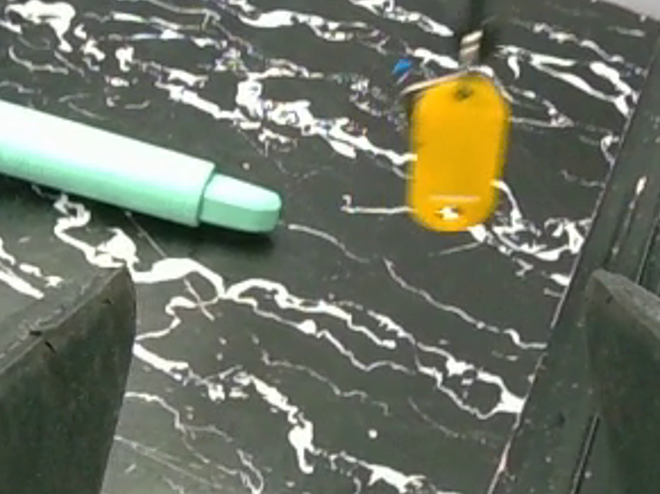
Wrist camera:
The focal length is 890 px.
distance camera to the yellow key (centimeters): 21
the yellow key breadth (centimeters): 2
